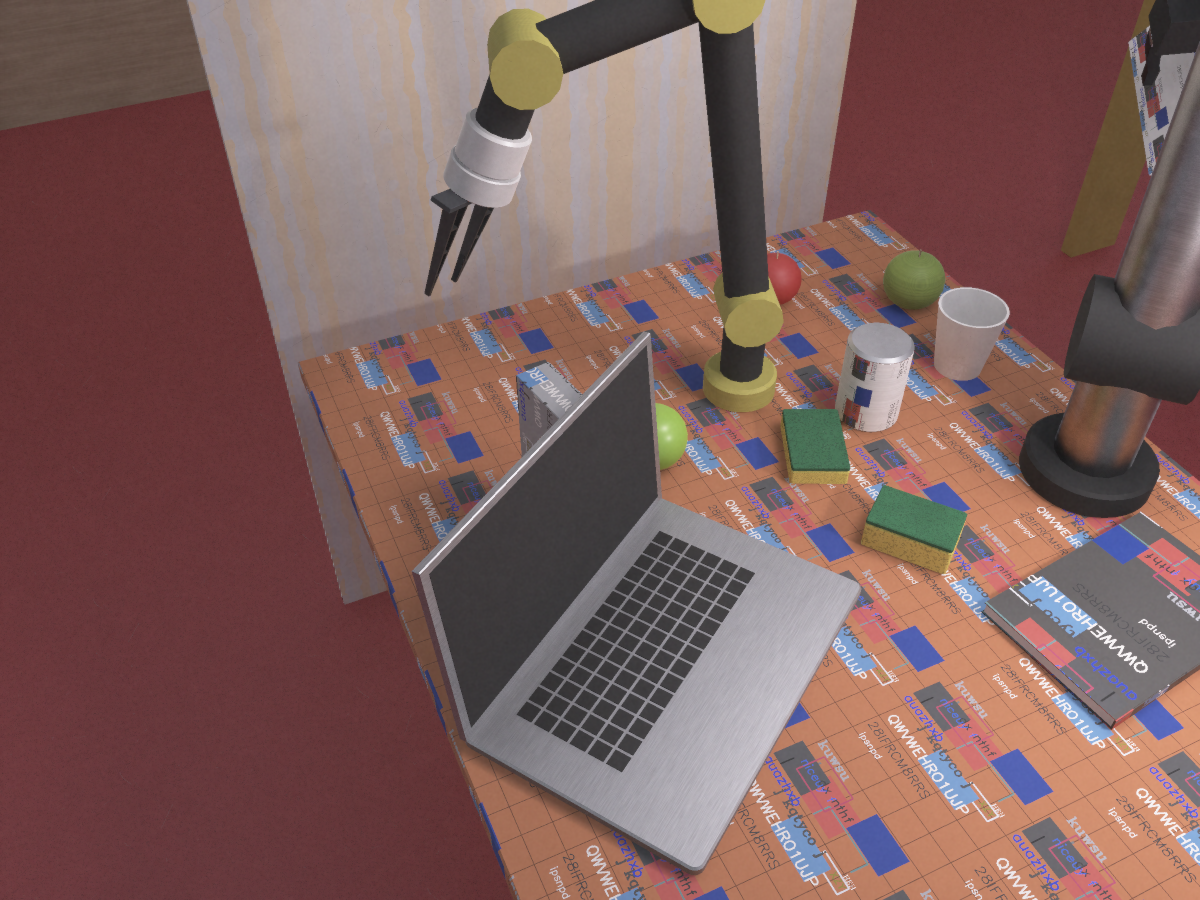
Input: Please report the distance between the lens and the sponge seen at 814,446.
Output: Maybe 4.0 feet.
Input: How far off is the laptop seen at 623,629 from whoever took this picture?
Output: I'd say 3.5 feet.
Input: How far into the scene is the can seen at 874,376, counting from the camera?
Output: About 4.0 feet.
Input: Estimate how far the sponge seen at 814,446 lies from the laptop seen at 623,629 in the physical scene.
Output: About 1.1 feet, straight-line.
